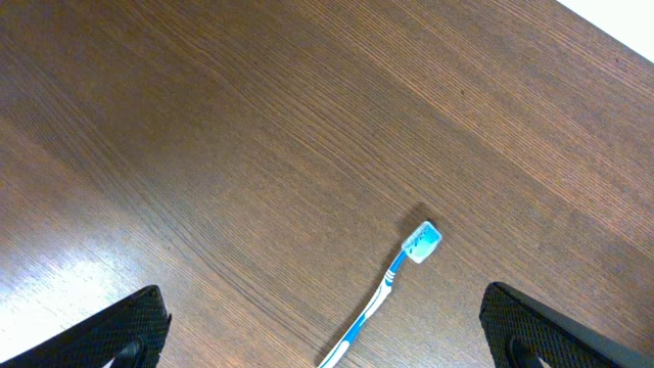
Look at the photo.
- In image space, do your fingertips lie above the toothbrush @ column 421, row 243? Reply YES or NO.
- NO
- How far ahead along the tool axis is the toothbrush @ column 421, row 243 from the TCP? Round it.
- 19 cm
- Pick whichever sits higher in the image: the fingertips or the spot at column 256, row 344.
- the fingertips
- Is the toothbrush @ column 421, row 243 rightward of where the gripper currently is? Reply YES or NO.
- YES
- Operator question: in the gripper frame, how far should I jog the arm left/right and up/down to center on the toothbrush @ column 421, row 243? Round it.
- right 9 cm, down 12 cm
